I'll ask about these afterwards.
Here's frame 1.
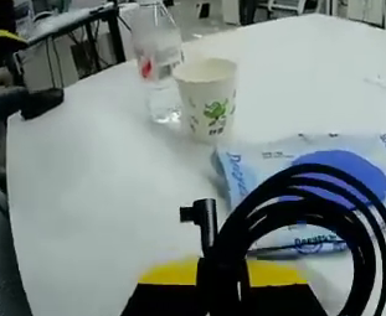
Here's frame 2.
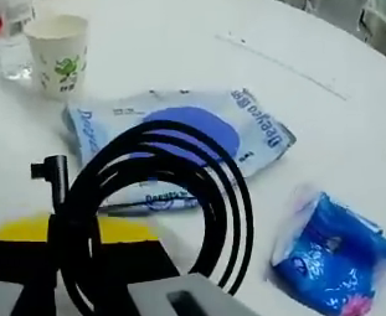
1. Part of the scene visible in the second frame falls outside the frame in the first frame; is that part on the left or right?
Right
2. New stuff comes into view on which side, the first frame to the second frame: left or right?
Right
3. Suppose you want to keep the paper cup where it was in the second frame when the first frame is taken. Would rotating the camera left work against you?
Yes
